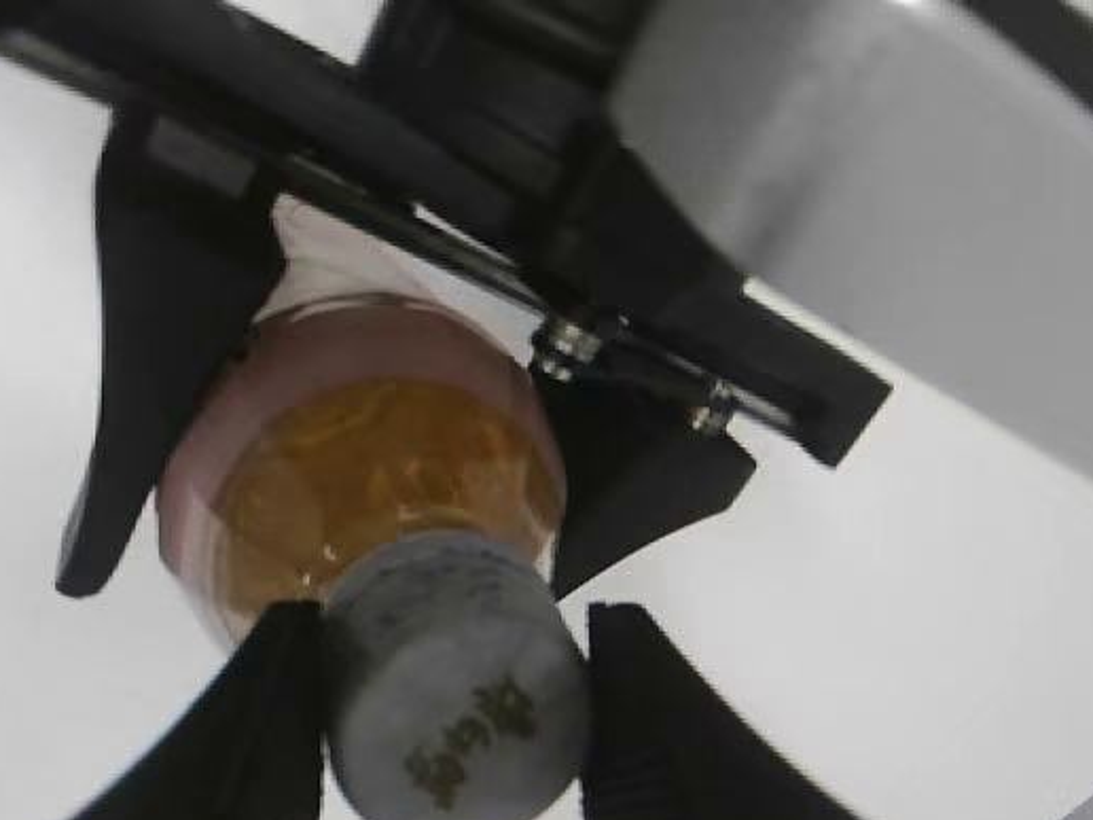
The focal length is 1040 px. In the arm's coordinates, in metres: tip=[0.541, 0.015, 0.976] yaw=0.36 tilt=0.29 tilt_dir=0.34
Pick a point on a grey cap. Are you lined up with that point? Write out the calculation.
Grey cap: at (460, 723)
Spot straight below the gripper: (459, 686)
Gap right in the picture ~ -0.005 m
Gap up in the picture ~ 0.007 m, ignoring height (the point only appears below the landing spot because of the viewpoint)
Picture right, in the arm's axes = (cos(yaw), sin(yaw)) = (cos(0.36), sin(0.36)) = (0.936, 0.352)
Picture up, in the arm's axes = (-sin(yaw), cos(yaw)) = (-0.352, 0.936)
Move = gap right * picture right + gap up * picture up = -0.005 * (0.936, 0.352) + 0.007 * (-0.352, 0.936) = (-0.007, 0.005) m
Target = tip + move = (0.541, 0.015) + (-0.007, 0.005) = (0.534, 0.020) m
Distance to move = sqrt((-0.007)**2 + 0.005**2) = 0.009 m
Lined up (within 0.02 m)? 0.009 < 0.02, so yes
